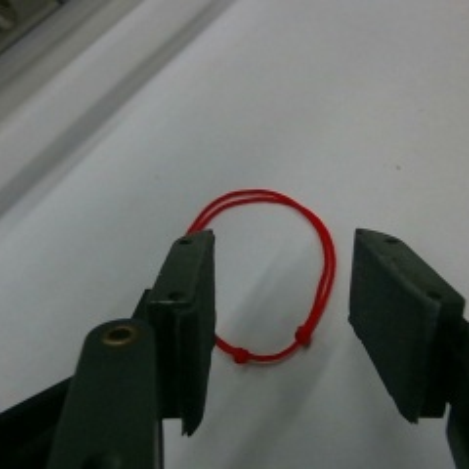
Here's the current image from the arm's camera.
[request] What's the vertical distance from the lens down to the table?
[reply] ~12.3 centimetres.
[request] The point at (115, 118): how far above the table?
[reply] ~0.0 centimetres.
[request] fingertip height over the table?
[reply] ~1.8 centimetres.
